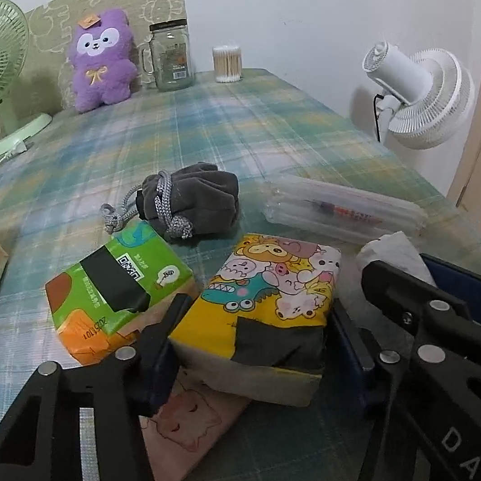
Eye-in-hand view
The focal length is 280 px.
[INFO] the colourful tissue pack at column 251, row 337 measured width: 0.05m.
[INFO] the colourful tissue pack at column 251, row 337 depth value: 0.08m.
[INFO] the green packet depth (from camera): 0.12m.
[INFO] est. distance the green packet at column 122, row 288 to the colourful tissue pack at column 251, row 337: 0.07m.
